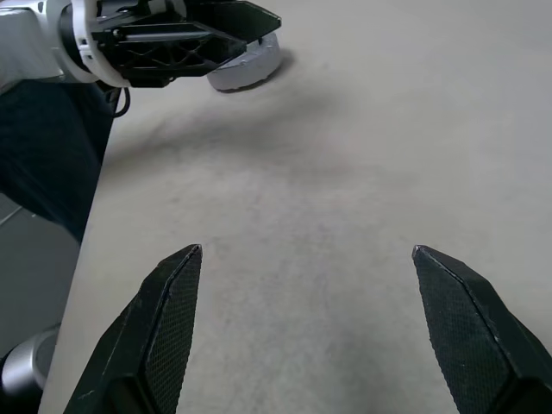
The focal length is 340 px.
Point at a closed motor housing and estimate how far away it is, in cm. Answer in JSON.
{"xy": [245, 63], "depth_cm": 32.6}
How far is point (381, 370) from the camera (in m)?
0.142
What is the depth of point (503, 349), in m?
0.064
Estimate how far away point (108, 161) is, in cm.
31.6
